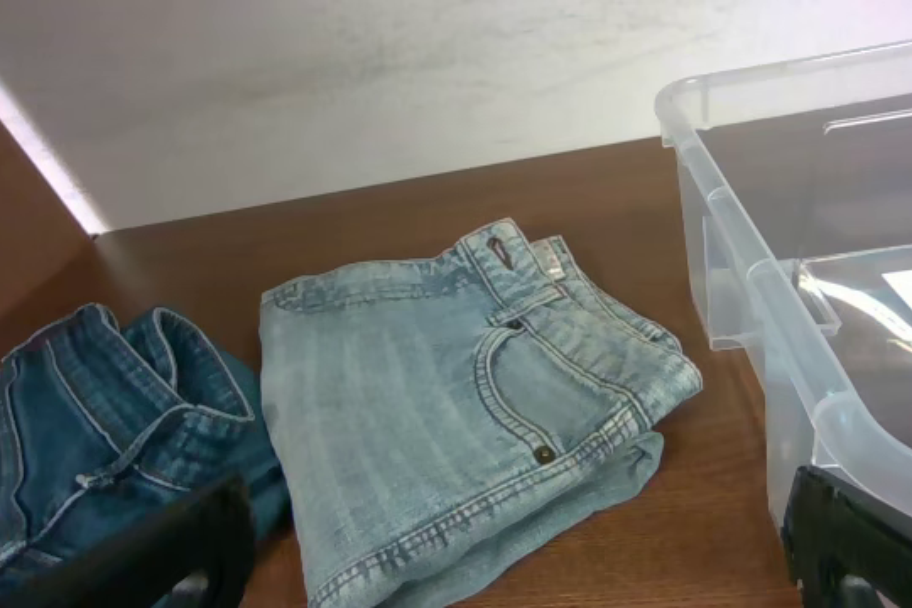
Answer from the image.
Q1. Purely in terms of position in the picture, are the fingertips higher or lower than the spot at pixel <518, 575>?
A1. higher

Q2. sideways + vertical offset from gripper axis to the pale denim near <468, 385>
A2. 3.1 cm to the left, 10.1 cm down

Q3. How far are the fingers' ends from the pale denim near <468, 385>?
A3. 21.1 cm

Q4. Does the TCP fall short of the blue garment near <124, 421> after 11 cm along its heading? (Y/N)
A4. Y

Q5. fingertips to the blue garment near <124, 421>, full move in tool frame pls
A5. 21.7 cm to the left, 11.3 cm down, 16.5 cm forward

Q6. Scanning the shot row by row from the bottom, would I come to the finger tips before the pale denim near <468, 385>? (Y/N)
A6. Y

